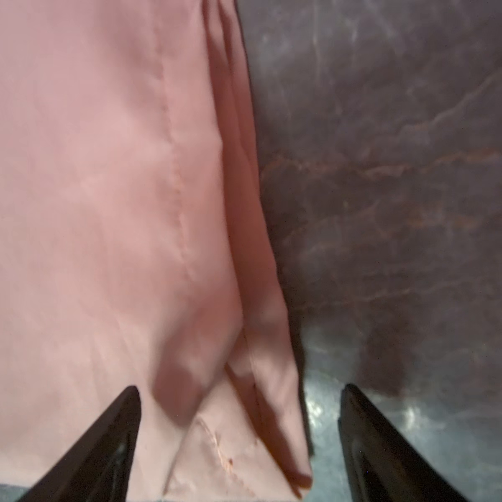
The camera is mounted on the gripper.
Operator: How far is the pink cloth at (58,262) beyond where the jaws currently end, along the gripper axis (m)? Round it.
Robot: About 0.04 m.
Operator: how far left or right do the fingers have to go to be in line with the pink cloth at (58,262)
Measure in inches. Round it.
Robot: 3 in to the left.
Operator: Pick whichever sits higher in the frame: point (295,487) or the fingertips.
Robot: The fingertips.
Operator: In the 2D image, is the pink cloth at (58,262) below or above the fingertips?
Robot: Above.
